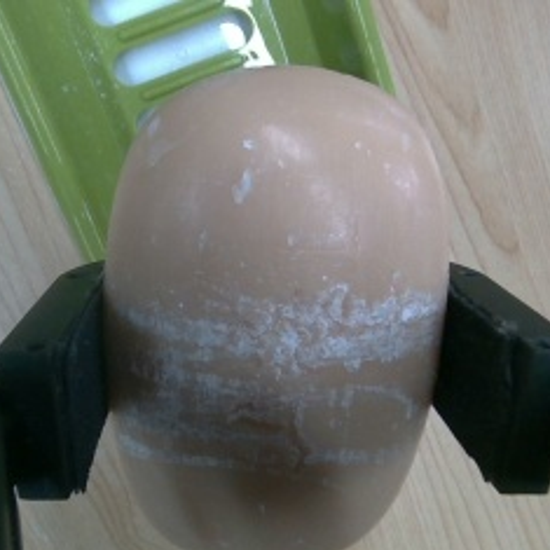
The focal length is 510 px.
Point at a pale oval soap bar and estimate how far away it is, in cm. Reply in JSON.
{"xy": [277, 265], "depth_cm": 6.6}
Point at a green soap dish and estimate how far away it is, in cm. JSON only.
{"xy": [94, 57], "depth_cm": 13.8}
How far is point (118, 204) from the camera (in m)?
0.076
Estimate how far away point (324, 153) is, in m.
0.066
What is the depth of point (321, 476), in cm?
7.5
